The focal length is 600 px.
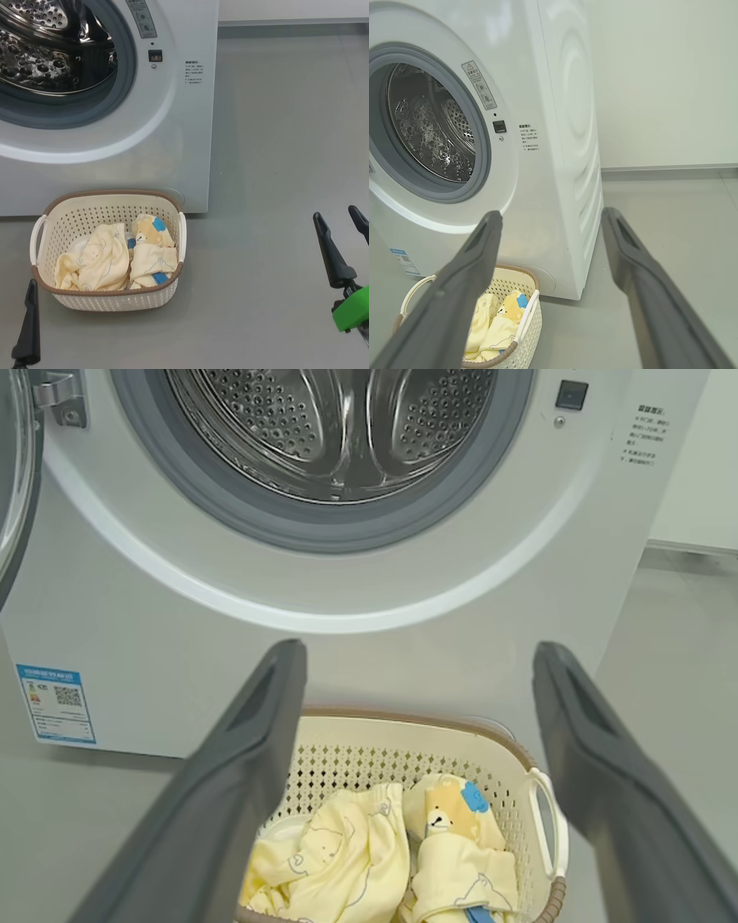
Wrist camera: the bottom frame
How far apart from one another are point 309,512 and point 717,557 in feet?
3.961

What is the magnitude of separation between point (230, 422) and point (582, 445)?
0.980ft

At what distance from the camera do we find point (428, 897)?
0.529m

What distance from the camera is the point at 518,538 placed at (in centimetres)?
51.6

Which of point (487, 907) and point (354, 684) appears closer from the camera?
point (487, 907)

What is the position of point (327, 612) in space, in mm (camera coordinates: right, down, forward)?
(-39, -32, 584)

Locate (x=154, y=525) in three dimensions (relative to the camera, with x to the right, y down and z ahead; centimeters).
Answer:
(-19.1, -10.8, 53.8)

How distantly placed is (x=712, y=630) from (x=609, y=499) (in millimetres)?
771

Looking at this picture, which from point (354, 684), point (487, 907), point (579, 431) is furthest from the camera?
point (354, 684)

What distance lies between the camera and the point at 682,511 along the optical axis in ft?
3.869

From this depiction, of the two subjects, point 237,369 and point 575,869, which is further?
point 575,869

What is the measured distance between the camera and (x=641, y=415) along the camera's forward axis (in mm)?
426

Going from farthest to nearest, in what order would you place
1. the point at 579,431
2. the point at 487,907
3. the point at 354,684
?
the point at 354,684
the point at 487,907
the point at 579,431

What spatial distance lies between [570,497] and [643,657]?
2.021 feet

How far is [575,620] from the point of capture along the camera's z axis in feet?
1.795

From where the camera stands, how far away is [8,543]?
35.1cm

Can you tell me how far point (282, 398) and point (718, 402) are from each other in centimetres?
94.9

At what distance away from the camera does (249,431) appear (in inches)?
20.17

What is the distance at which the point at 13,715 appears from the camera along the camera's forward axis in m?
0.765

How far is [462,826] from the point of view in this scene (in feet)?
1.910

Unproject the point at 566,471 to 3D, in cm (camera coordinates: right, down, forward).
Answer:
(16.4, -14.4, 47.3)

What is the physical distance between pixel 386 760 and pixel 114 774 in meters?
0.311
